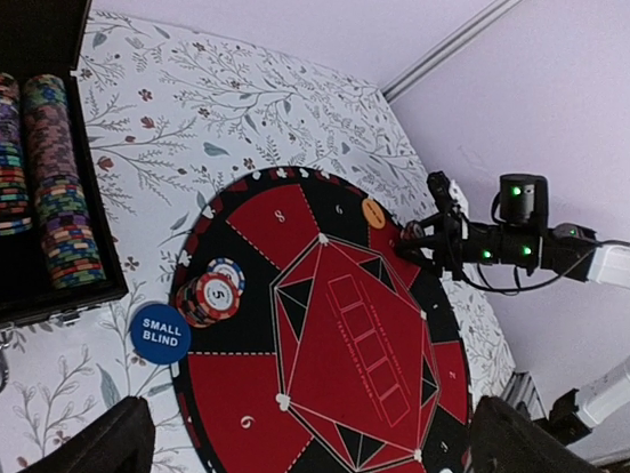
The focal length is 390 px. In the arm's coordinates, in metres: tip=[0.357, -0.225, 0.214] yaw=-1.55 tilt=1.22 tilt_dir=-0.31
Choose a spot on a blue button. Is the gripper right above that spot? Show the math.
Blue button: pixel (160, 330)
Spot straight below the gripper: (116, 439)
Error right in the image ≈ 0.019 m
Error up in the image ≈ 0.089 m
Image right, in the arm's axes = (cos(yaw), sin(yaw)) = (cos(-1.55), sin(-1.55)) = (0.021, -1.000)
Image up, in the arm's axes = (-sin(yaw), cos(yaw)) = (1.000, 0.021)
Move = error right · image right + error up · image up = 0.019 · (0.021, -1.000) + 0.089 · (1.000, 0.021) = (0.089, -0.017) m
Goal = tip + move = (0.357, -0.225) + (0.089, -0.017) = (0.446, -0.242) m
Length of the move = √(0.089² + (-0.017)²) = 0.091 m
Lined up (within 0.02 m)? 0.091 ≥ 0.02, so no
